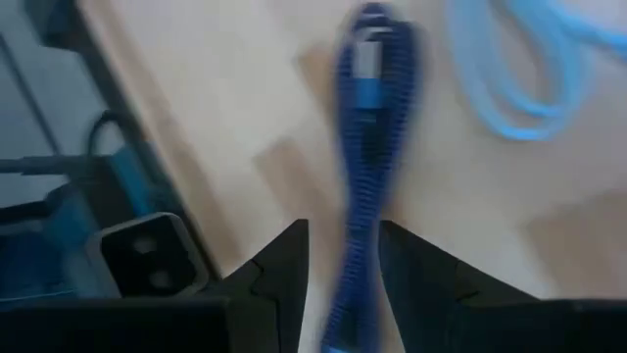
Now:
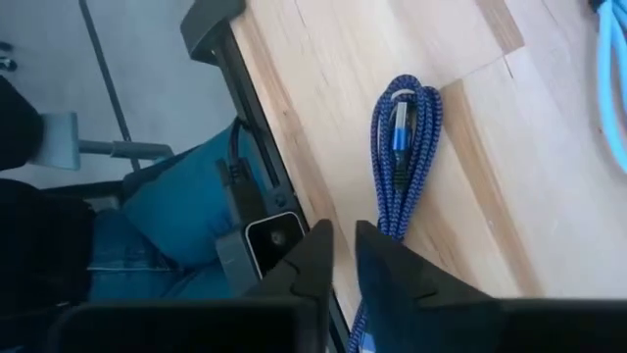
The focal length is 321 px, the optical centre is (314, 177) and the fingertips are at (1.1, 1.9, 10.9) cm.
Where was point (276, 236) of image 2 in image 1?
[143, 243]
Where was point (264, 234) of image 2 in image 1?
[127, 242]
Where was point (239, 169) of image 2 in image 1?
[95, 169]
